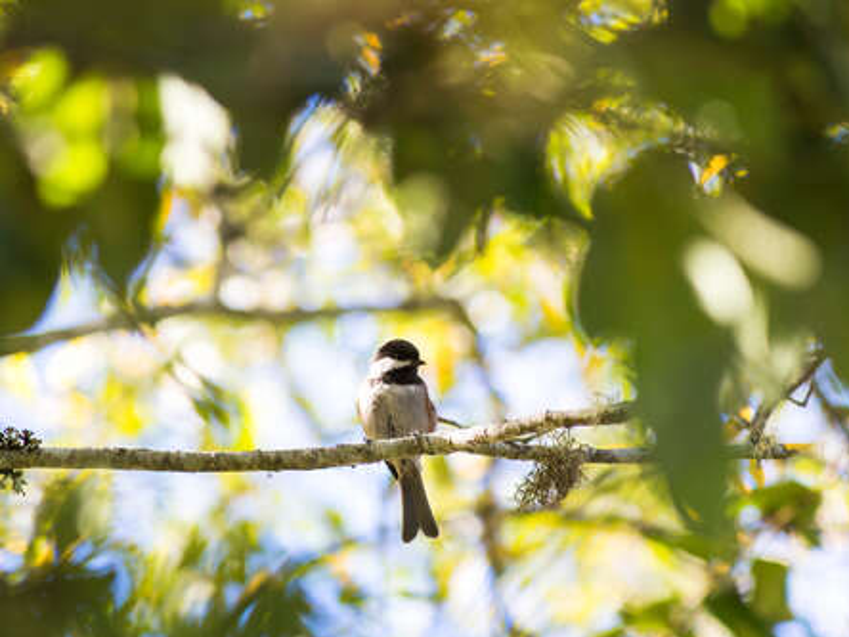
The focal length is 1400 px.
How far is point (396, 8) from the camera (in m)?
0.393
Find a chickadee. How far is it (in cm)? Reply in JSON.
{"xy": [396, 419], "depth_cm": 85.8}
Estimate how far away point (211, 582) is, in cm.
62.8
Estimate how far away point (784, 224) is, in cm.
37.8
